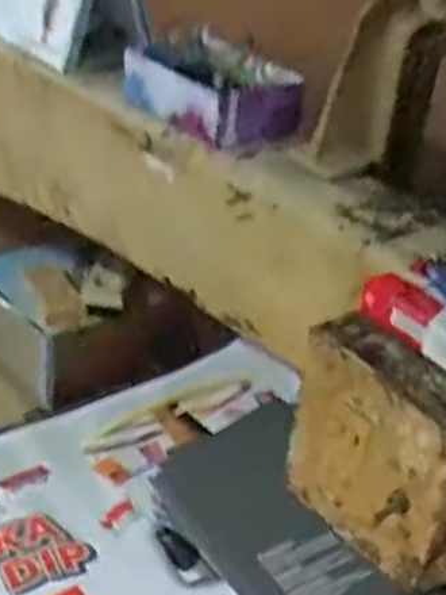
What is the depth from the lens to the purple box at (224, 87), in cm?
81.4
